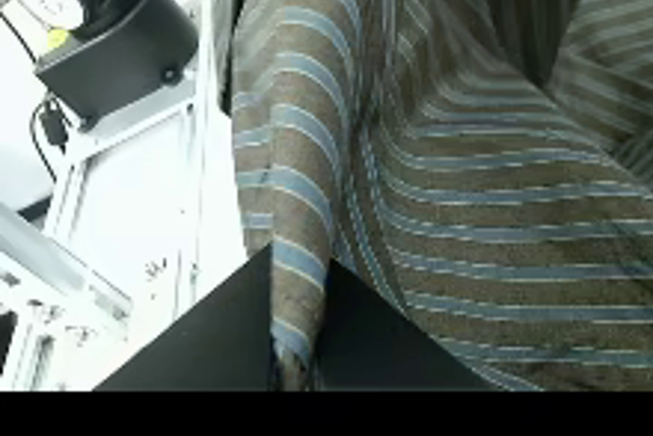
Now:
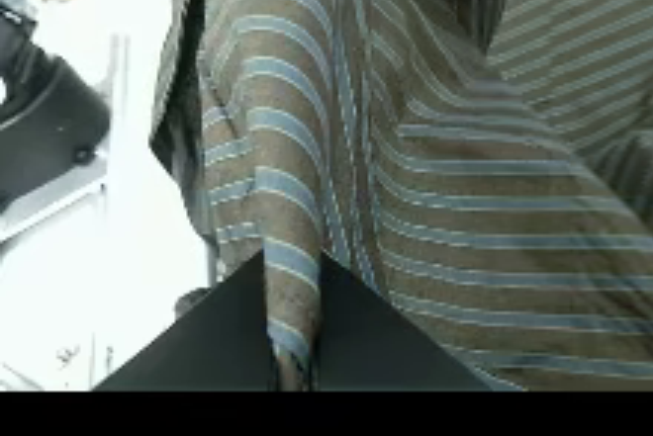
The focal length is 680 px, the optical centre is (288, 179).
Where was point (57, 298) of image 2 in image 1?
[145, 213]
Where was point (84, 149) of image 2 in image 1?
[172, 69]
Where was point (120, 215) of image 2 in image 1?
[206, 135]
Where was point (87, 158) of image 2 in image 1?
[175, 78]
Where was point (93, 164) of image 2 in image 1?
[181, 84]
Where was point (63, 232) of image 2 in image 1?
[151, 151]
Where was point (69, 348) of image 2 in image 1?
[156, 262]
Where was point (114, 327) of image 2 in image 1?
[199, 245]
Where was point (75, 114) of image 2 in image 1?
[164, 32]
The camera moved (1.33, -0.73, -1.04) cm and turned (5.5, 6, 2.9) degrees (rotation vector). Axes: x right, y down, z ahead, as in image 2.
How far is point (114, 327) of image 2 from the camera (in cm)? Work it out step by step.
Same point in image 1: (199, 245)
Lens distortion: small
Corrected for the turn = (199, 245) rotated by (-5.5, -6, -2.9) degrees = (129, 320)
Shift in x = 129 − 114 = 15 px
Pixels from centre = 129 − 288 = -159 px
Depth = (focal length × move right − pixels from centre × move ahead) ÷ shift = (680 × 1.33 − (-159) × (-1.04)) ÷ 15 = (904.4 − 165.36) ÷ 15 = 739.04 ÷ 15 = 49.3 cm
